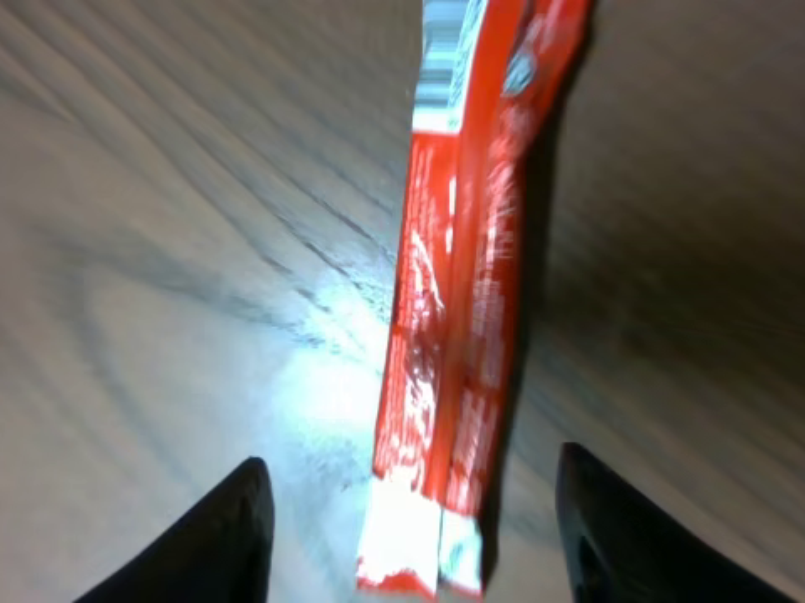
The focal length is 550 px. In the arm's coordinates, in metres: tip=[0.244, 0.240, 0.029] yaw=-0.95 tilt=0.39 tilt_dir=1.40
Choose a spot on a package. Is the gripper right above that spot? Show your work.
Package: at (500, 42)
Going straight down, the gripper lands at: (435, 438)
Offset right in the picture ~ 0.012 m
Offset up in the picture ~ 0.081 m
Picture right, in the arm's axes = (cos(yaw), sin(yaw)) = (cos(-0.95), sin(-0.95)) = (0.582, -0.813)
Picture up, in the arm's axes = (-sin(yaw), cos(yaw)) = (0.813, 0.582)
Move = offset right * picture right + offset up * picture up = 0.012 * (0.582, -0.813) + 0.081 * (0.813, 0.582) = (0.073, 0.037) m
Target = tip + move = (0.244, 0.240) + (0.073, 0.037) = (0.317, 0.277) m
Length of the move = sqrt(0.073**2 + 0.037**2) = 0.082 m
Lined up (within 0.02 m)? 0.082 >= 0.02, so no
